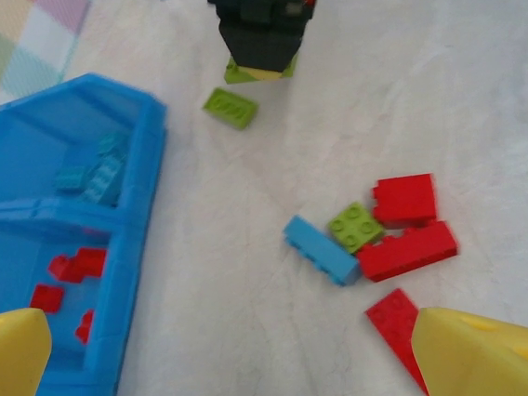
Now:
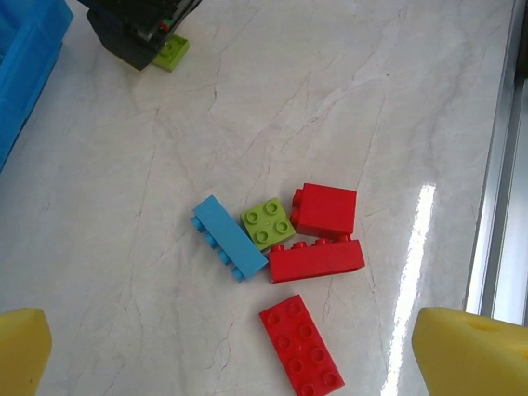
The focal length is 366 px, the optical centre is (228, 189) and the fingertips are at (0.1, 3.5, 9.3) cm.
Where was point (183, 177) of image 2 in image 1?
[276, 205]
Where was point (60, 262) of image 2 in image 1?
[198, 298]
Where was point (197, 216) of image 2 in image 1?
[288, 236]
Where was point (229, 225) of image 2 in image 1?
[317, 237]
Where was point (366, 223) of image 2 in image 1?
[463, 201]
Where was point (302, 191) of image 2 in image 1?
[377, 188]
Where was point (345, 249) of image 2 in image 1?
[432, 233]
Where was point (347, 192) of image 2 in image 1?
[420, 177]
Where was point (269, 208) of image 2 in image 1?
[350, 213]
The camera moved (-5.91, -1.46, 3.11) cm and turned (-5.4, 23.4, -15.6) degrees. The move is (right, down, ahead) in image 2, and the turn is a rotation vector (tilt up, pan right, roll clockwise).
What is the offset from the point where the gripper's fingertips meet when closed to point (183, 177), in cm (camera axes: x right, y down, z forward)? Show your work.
Same point in image 1: (276, 205)
Lens distortion: small
Without the rotation = (276, 205) rotated by (5.4, -23.4, 15.6) degrees = (124, 162)
Disparity in x = 124 - 183 = -59 px
Pixels from centre = 124 - 228 = -104 px
Depth = (focal length * move right - pixels from centre * move ahead) / disparity = (366 * (-5.91) - (-104) * 3.11) / (-59) = (-2163.06 - (-323.44)) / (-59) = -1839.62 / (-59) = 31.2 cm
Right of the camera = (x - centre x) * depth / focal length = (183 - 228) * 31.2 / 366 = -3.8 cm
Down from the camera = (y - centre y) * depth / focal length = (177 - 189) * 31.2 / 366 = -1.0 cm
From the fingertips = (right, down, depth) - fingertips = (-3.8, -1.0, 31.2) - (0.1, 3.5, 9.3) = (-3.9, -4.5, 21.9) cm
Between the fingers? no
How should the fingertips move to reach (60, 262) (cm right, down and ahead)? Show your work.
Same point in image 1: (198, 298)
Lens distortion: small
Without the rotation = (198, 298) rotated by (5.4, -23.4, 15.6) degrees = (8, 239)
Disparity in x = 8 - 60 = -52 px
Pixels from centre = 8 - 228 = -220 px
Depth = (focal length * move right - pixels from centre * move ahead) / disparity = (366 * (-5.91) - (-220) * 3.11) / (-52) = (-2163.06 - (-684.2)) / (-52) = -1478.86 / (-52) = 28.4 cm
Right of the camera = (x - centre x) * depth / focal length = (60 - 228) * 28.4 / 366 = -13.0 cm
Down from the camera = (y - centre y) * depth / focal length = (262 - 189) * 28.4 / 366 = 5.7 cm
From the fingertips = (right, down, depth) - fingertips = (-13.0, 5.7, 28.4) - (0.1, 3.5, 9.3) = (-13.1, 2.2, 19.1) cm
Between the fingers? no
